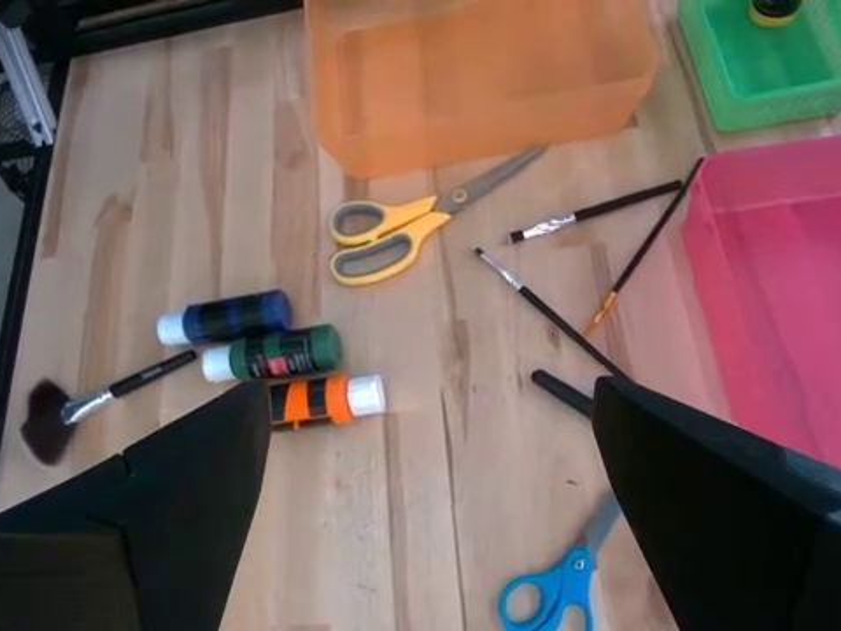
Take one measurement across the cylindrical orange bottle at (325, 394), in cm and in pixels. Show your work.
Actual span ≈ 3.1 cm
Endpoints: (324, 377), (329, 422)
Span in pixels = √((329 − 324)² + (422 − 377)²) = 45 px
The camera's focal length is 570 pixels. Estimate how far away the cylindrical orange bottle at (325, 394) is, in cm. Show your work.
Distance from the camera = focal length × actual span / span in pixels = 570 × 3.1 / 45 = 39.3 cm
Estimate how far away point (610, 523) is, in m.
0.361
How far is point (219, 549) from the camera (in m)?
0.081
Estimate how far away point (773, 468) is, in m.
0.069
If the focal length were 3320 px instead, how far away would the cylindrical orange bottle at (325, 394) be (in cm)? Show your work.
Distance from the camera = focal length × actual span / span in pixels = 3320 × 3.1 / 45 = 228.7 cm
